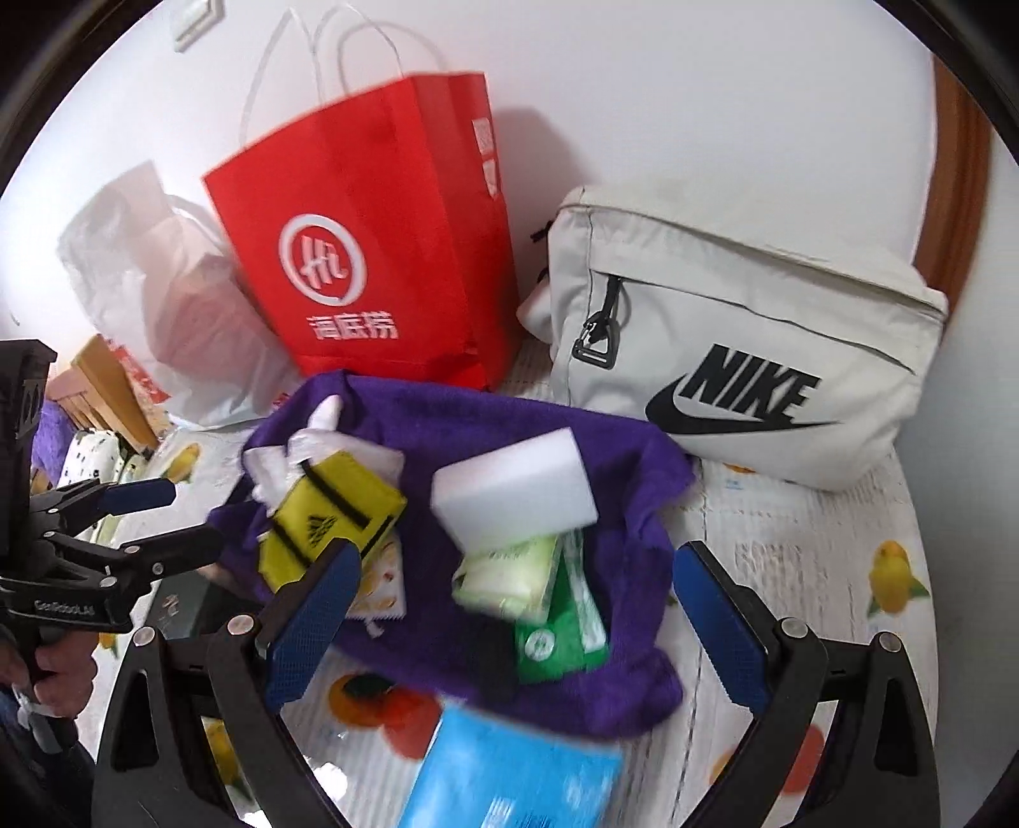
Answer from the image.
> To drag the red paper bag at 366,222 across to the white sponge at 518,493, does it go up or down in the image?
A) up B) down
B
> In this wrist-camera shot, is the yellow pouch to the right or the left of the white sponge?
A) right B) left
B
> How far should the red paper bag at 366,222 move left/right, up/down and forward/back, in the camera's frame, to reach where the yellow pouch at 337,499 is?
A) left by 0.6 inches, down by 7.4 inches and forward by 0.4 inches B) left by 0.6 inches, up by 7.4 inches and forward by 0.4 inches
A
